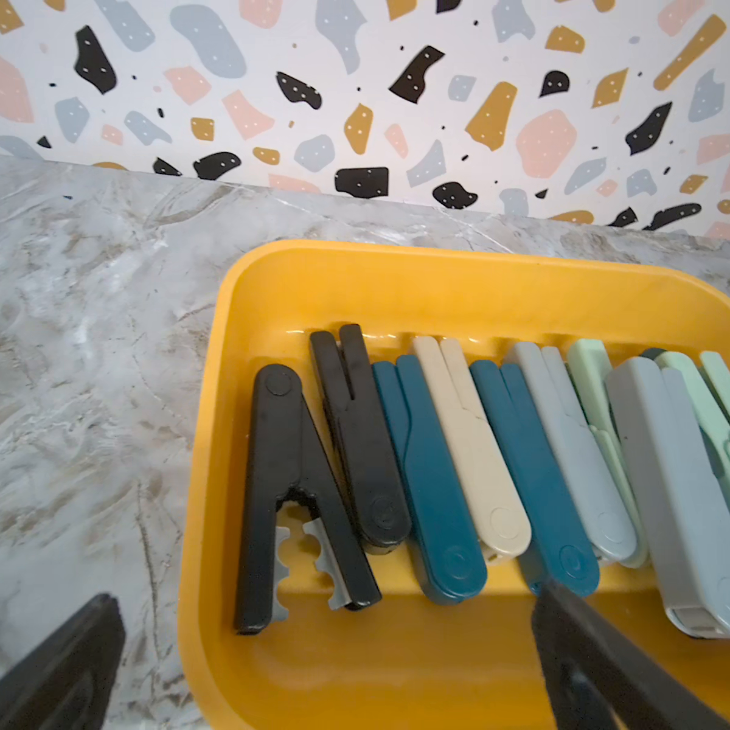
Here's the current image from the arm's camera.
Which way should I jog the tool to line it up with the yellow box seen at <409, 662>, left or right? Right
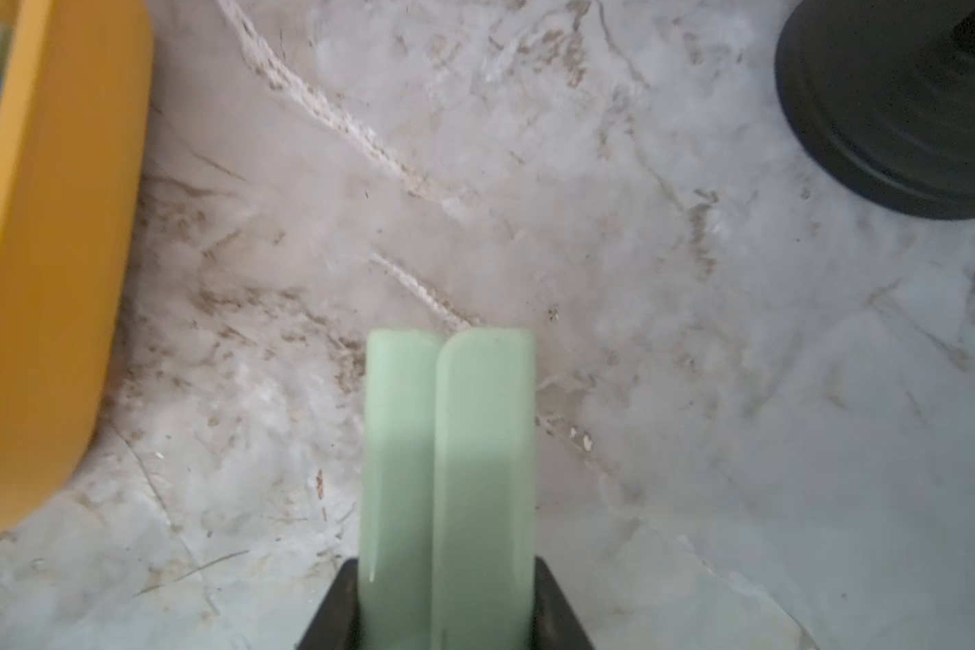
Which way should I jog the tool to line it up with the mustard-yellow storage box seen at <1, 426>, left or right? Left
